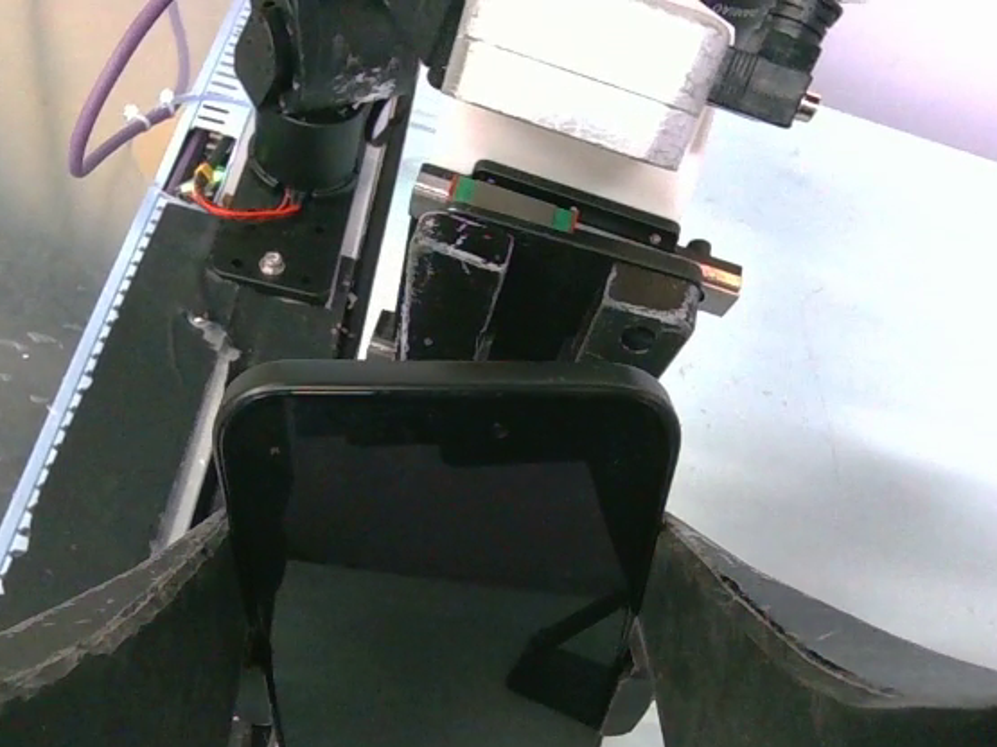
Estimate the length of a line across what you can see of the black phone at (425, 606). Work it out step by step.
Actual size ≈ 6.8 cm
Opposite edges: (247, 606), (638, 606)
Size in the image = 638 − 247 = 391 px
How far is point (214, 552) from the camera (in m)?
0.121
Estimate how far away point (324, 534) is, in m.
0.124
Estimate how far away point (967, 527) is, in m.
0.494
